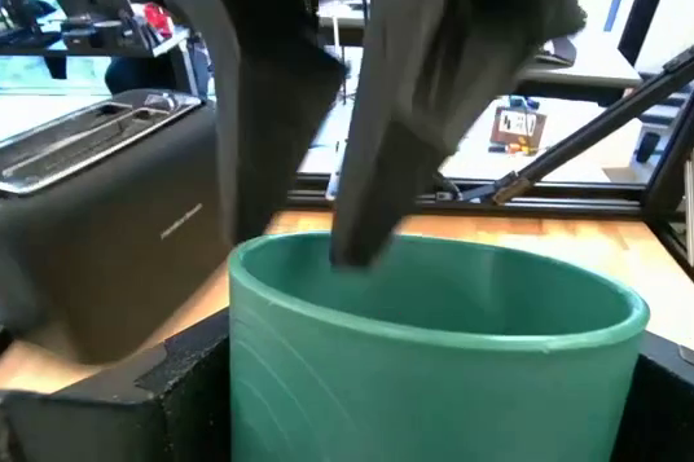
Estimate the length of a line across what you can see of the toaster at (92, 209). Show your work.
Actual span ≈ 21.6 cm
Opposite edges: (56, 119), (145, 337)
Span in the image = √((145 - 56)² + (337 - 119)²) = 235 px
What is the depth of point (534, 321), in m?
0.10
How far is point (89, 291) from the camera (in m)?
0.33
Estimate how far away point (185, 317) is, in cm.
43.0
